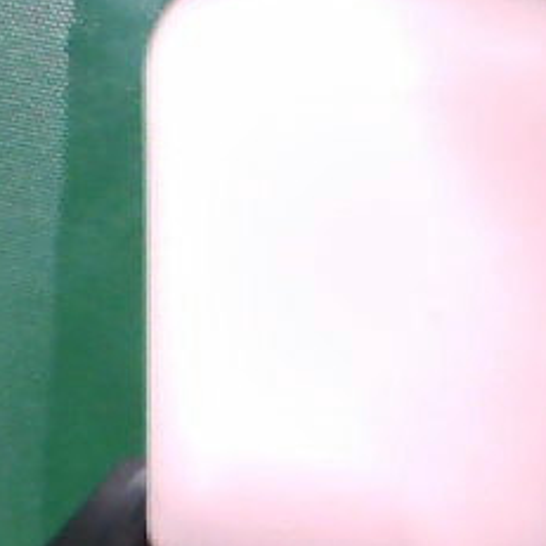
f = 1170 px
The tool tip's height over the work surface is 10.4 cm.
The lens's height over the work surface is 20.7 cm.
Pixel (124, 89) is 0.0 cm above the work surface.
